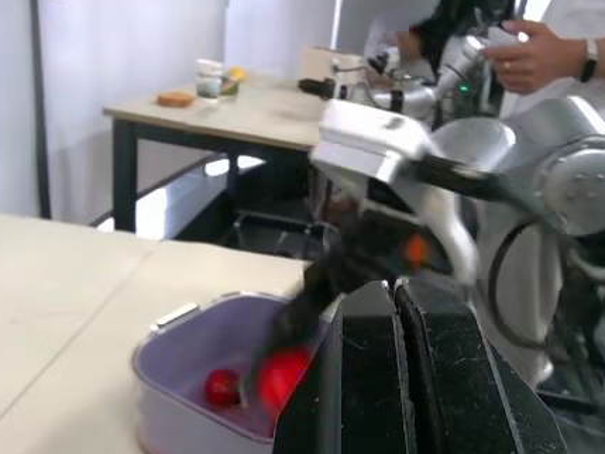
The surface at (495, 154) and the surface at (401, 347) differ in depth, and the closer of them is the surface at (401, 347).
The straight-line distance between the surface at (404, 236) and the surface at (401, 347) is 21 cm.
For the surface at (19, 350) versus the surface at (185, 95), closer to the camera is the surface at (19, 350).
